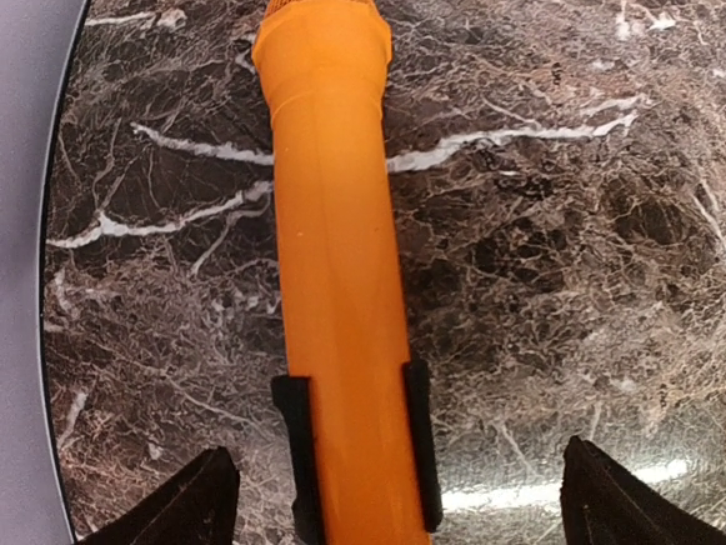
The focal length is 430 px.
What is the fingertip distance to the orange microphone?
a. 4 cm b. 2 cm
Answer: b
